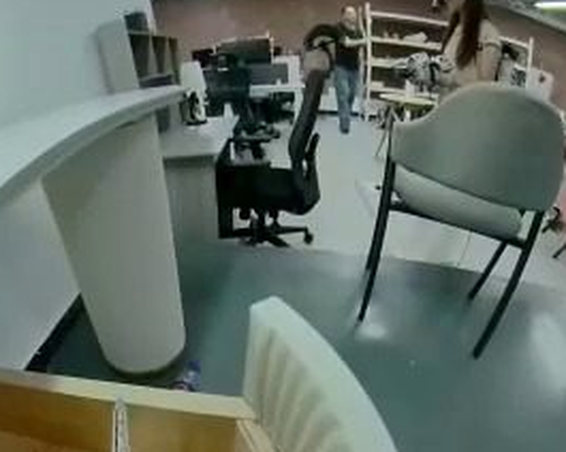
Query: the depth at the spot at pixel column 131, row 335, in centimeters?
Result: 77 cm or so.
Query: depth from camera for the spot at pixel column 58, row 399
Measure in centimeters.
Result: Around 15 cm.
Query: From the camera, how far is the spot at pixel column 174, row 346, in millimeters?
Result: Depth: 889 mm.
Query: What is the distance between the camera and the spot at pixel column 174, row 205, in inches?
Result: I'd say 61 in.
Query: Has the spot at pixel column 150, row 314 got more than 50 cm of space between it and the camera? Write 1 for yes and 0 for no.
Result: 1
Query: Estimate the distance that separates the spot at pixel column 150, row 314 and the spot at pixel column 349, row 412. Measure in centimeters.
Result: Best guess: 78 cm.
